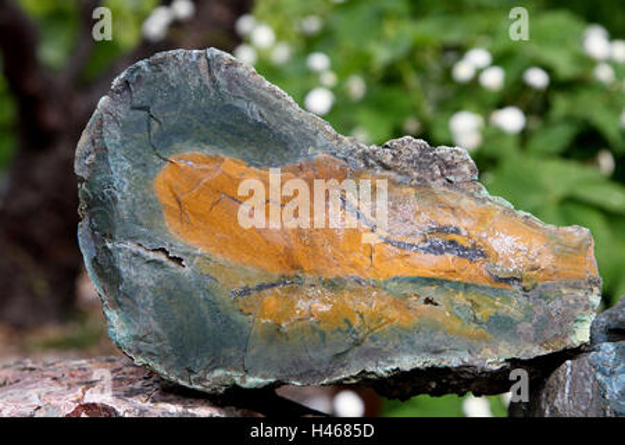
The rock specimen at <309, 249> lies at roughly 49.5 centimeters from the camera.
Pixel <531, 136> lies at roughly 83.3 centimeters from the camera.
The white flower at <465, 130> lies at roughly 76.6 centimeters from the camera.
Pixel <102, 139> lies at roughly 49.7 centimeters from the camera.
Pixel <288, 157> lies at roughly 50.2 centimeters from the camera.
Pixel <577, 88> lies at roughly 84.4 centimeters from the camera.
